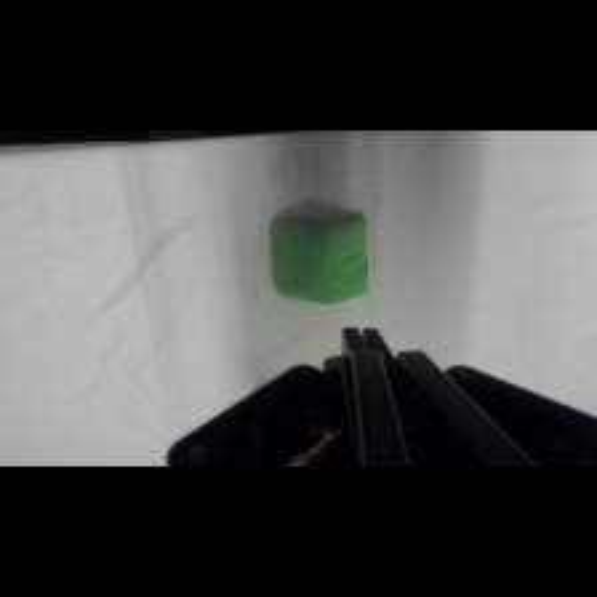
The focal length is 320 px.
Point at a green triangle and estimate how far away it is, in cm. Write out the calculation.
Position in the image: (318, 254)
Edge pixels: (318, 203), (318, 302)
Span in the image = 302 - 203 = 99 px
Real span ≈ 10.2 cm
Distance = focal length · real span / span in the image = 320 · 10.2 / 99 = 33.0 cm
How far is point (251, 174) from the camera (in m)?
0.320
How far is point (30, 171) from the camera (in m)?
0.310
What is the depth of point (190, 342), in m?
0.360
